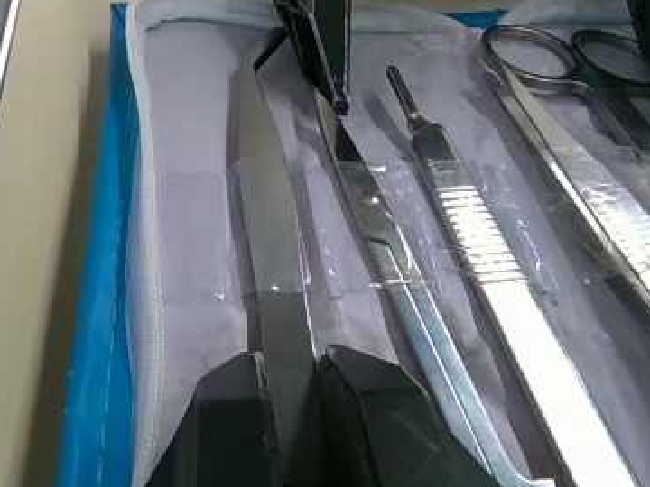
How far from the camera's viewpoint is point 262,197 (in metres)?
0.134

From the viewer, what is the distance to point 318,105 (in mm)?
160

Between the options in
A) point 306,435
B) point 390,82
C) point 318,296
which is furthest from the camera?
point 390,82

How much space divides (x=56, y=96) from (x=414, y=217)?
91mm

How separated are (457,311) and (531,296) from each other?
0.044ft

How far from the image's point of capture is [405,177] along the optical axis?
5.67 inches

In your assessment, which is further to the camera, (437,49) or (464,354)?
(437,49)

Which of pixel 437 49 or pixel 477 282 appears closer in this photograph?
pixel 477 282

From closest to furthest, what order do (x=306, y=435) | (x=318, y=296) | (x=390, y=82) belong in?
(x=306, y=435)
(x=318, y=296)
(x=390, y=82)

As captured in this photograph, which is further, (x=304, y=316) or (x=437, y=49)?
(x=437, y=49)

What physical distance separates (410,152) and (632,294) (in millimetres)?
51

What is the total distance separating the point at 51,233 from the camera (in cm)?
13.3

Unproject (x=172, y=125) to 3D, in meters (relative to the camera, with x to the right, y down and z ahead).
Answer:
(-0.032, -0.025, 0.146)

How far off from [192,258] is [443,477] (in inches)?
2.58

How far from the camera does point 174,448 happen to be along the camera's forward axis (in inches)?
2.76

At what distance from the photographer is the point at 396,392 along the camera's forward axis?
8.0 centimetres

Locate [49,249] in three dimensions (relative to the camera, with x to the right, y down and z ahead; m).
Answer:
(-0.053, 0.001, 0.130)

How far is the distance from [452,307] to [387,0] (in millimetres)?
117

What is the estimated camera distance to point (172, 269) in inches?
4.63

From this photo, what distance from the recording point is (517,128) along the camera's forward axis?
0.524 feet

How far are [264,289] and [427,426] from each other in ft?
0.155

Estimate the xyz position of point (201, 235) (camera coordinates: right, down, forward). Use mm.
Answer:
(-22, -1, 125)

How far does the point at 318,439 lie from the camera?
0.092m
